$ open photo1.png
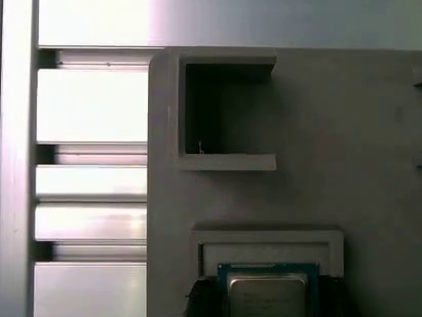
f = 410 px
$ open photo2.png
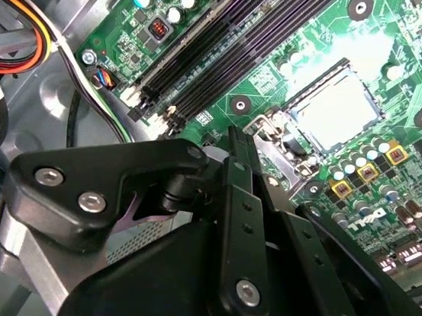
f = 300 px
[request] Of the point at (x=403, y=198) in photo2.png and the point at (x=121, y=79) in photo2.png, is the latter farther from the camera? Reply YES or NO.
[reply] NO.
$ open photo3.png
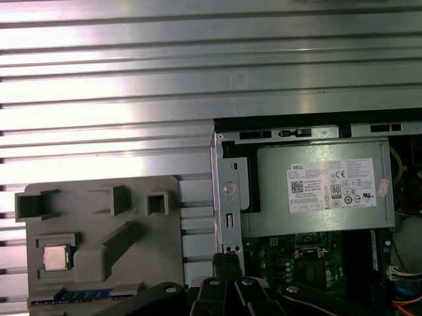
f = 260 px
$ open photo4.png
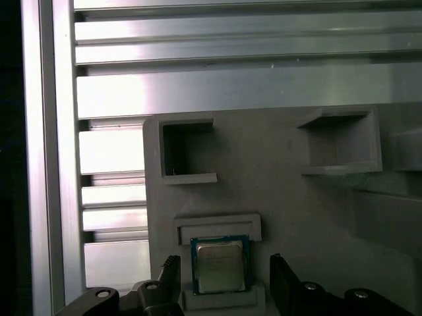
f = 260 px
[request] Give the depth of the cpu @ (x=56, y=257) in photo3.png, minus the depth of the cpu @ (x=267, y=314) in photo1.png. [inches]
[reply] 8.0
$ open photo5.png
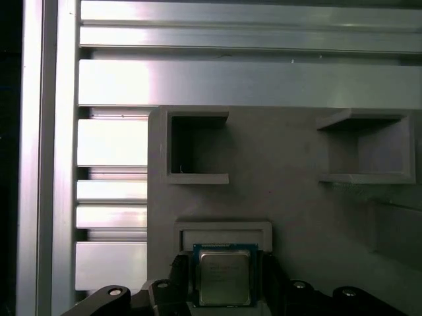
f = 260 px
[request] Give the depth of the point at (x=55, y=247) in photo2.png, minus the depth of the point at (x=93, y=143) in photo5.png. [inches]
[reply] -3.8
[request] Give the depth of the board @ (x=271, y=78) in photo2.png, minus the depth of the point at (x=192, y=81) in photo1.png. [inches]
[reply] 1.1
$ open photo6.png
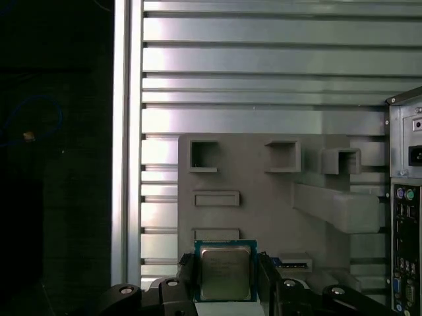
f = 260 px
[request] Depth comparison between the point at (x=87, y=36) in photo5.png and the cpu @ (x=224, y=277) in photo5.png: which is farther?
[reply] point at (x=87, y=36) in photo5.png
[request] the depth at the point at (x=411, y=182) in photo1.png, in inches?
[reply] 6.3
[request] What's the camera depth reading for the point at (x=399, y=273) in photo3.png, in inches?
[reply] 13.3
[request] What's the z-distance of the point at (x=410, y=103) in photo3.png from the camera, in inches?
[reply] 15.6
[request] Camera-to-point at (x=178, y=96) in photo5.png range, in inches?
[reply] 6.8
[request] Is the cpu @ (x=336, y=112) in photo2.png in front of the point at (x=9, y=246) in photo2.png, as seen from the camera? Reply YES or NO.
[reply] NO.
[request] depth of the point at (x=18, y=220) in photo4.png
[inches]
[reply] 40.0
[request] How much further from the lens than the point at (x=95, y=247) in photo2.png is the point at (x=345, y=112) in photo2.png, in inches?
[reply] 3.6
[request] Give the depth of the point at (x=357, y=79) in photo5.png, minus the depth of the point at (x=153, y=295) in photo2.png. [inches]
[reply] 4.5
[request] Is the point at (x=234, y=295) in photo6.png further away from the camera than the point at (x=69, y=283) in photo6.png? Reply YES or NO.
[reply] NO.
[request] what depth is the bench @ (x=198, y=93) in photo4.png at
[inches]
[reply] 7.4
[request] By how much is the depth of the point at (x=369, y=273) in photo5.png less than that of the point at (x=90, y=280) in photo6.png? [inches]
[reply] 39.9
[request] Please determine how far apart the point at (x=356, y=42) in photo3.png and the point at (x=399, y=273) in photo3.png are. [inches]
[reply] 13.2
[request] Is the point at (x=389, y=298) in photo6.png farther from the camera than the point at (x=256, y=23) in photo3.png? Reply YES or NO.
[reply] NO.
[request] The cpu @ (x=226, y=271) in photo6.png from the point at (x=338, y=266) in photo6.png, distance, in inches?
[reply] 9.7
